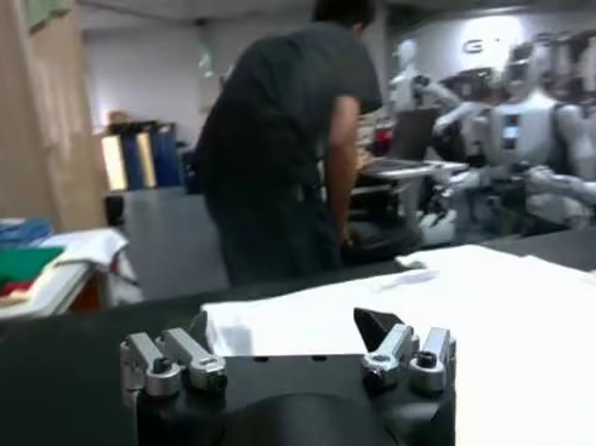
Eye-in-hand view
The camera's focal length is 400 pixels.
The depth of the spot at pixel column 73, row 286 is 2.0 ft.
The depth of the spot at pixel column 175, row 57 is 13.8 ft.
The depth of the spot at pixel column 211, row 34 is 13.8 ft.
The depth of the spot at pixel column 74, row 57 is 6.4 ft.
